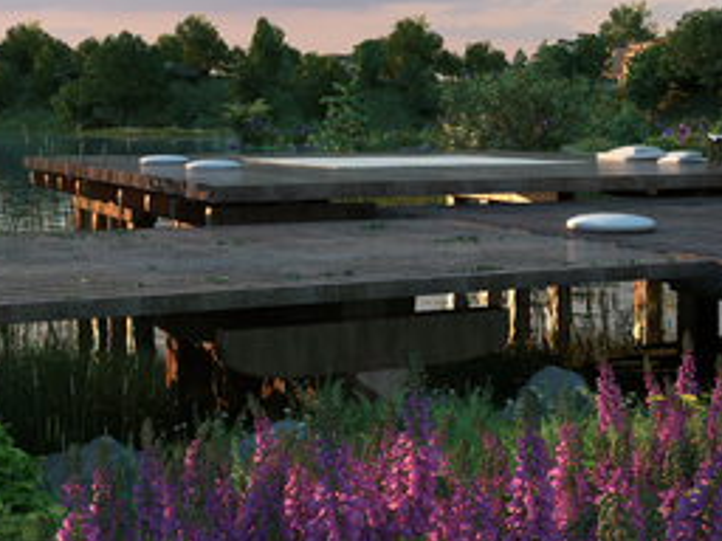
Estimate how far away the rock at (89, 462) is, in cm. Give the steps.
Endpoints: (43, 483), (132, 450)
Real span ≈ 34.7 cm
Apparent span = sqrt((132 - 43)^2 + (483 - 450)^2) = 95 px
Focal length ≈ 1030 px
Depth = focal length * real span / apparent span = 1030 * 34.7 / 95 = 376.2 cm
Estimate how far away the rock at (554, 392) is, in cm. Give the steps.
Endpoints: (525, 383), (592, 406)
Real span ≈ 33.9 cm
Apparent span = sqrt((592 - 525)^2 + (406 - 383)^2) = 71 px
Depth = focal length * real span / apparent span = 1030 * 33.9 / 71 = 491.8 cm
